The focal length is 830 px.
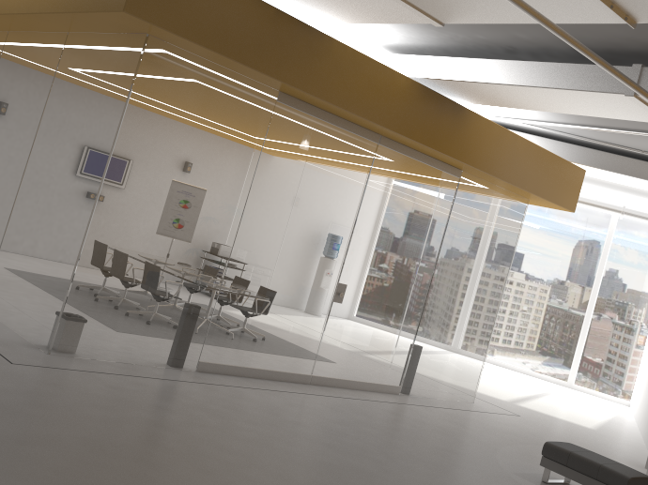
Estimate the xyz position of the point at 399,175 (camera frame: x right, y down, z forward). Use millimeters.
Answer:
(1001, -883, 10958)

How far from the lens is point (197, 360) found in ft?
31.1

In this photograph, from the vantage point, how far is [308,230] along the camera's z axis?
10138 millimetres

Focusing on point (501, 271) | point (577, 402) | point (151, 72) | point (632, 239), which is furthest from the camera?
point (632, 239)

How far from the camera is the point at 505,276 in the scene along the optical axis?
1284cm

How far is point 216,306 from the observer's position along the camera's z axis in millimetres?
9501

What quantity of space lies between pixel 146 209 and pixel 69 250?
0.85 metres

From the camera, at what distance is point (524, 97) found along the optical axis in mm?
9456

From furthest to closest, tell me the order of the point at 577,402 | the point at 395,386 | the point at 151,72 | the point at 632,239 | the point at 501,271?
the point at 632,239, the point at 577,402, the point at 501,271, the point at 395,386, the point at 151,72

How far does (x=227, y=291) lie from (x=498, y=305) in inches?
198

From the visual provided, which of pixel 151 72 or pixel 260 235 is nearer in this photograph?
pixel 151 72

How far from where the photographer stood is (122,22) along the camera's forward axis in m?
8.16

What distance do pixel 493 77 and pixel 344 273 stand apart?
3.13 m

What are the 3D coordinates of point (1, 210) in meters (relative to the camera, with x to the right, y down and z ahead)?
(-3.72, -0.38, 9.94)

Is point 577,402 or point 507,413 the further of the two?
point 577,402

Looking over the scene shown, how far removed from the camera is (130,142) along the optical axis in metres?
8.43

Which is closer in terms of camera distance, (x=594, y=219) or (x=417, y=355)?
(x=417, y=355)

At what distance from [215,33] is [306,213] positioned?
105 inches

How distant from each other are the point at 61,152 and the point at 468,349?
6.59m

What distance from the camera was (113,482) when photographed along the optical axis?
17.6 feet

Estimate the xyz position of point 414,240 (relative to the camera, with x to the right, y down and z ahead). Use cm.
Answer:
(124, -3, 1138)

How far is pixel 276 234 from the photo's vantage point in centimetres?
984

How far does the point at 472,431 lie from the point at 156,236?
467 cm
